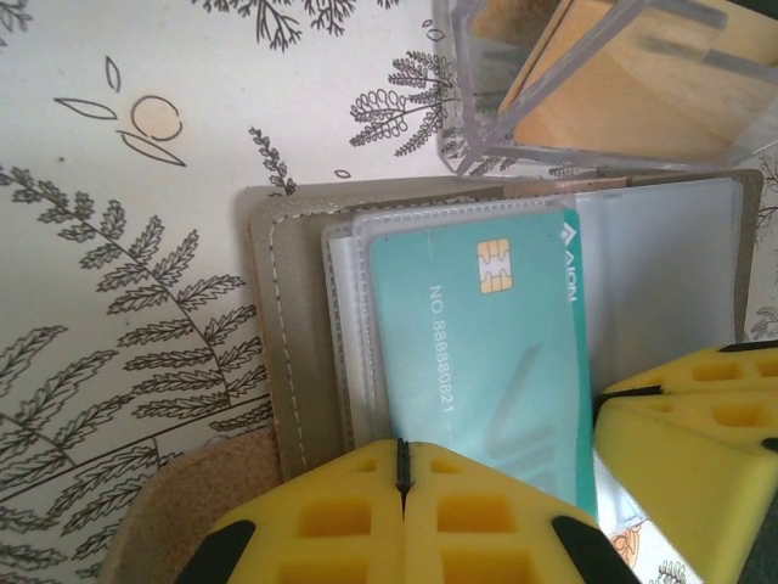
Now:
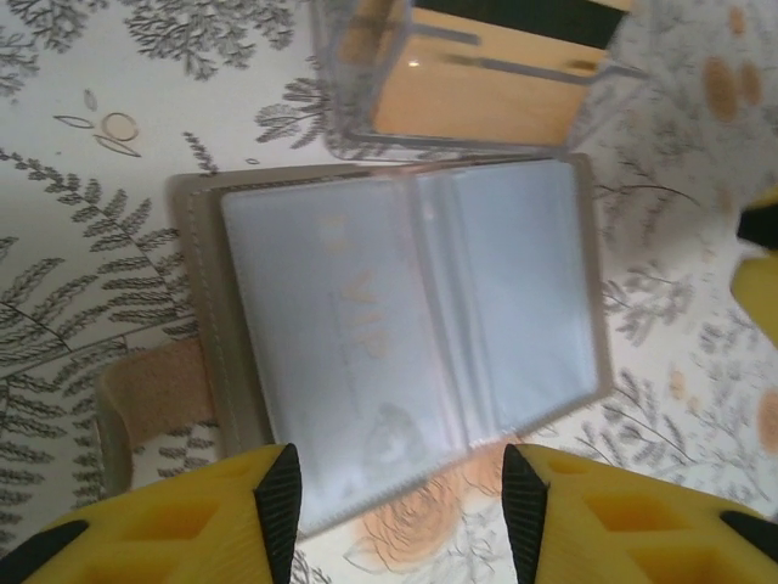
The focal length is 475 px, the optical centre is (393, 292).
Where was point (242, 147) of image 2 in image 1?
[330, 153]
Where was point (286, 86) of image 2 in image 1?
[393, 63]
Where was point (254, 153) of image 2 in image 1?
[346, 162]
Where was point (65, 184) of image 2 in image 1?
[70, 209]
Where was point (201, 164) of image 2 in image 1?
[272, 178]
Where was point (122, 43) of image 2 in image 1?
out of view
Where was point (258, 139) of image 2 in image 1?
[352, 140]
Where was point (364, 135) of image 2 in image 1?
[495, 145]
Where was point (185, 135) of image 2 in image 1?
[251, 133]
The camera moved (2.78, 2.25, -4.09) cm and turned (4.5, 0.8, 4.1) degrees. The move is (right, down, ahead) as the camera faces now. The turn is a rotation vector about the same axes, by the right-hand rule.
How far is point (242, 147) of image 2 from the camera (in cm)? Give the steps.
Same point in image 1: (330, 153)
Lens distortion: small
Corrected for the turn = (330, 153) rotated by (-4.5, -0.8, -4.1) degrees = (316, 197)
Disparity in x = 316 - 242 = 74 px
Pixels from centre = 316 - 393 = -77 px
Depth = (focal length · move right - pixels from centre · move ahead) / disparity = (475 · 2.78 - (-77) · (-4.09)) / 74 = (1320.5 - 314.93) / 74 = 1005.57 / 74 = 13.6 cm
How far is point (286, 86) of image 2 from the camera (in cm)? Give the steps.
Same point in image 1: (393, 63)
Lens distortion: small
Corrected for the turn = (393, 63) rotated by (-4.5, -0.8, -4.1) degrees = (372, 108)
Disparity in x = 372 - 286 = 86 px
Pixels from centre = 372 - 393 = -21 px
Depth = (focal length · move right - pixels from centre · move ahead) / disparity = (475 · 2.78 - (-21) · (-4.09)) / 86 = (1320.5 - 85.89) / 86 = 1234.61 / 86 = 14.4 cm
